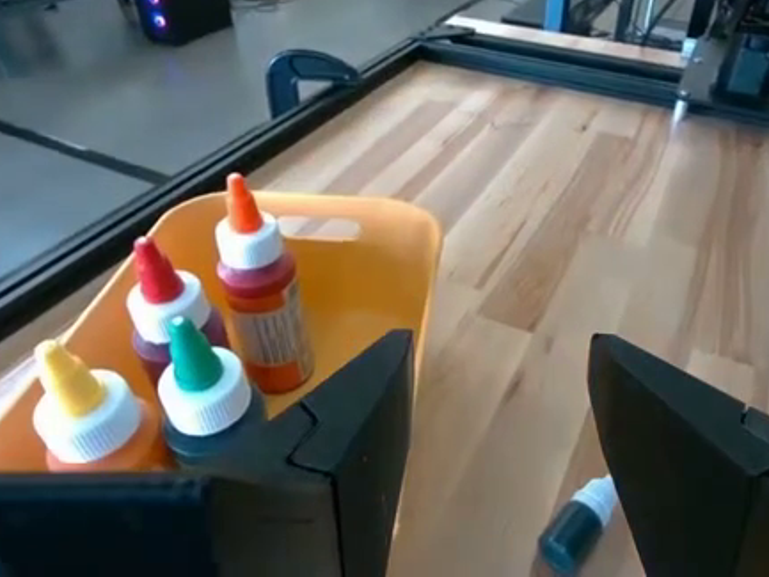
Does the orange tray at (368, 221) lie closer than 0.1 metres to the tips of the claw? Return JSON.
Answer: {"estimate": false}
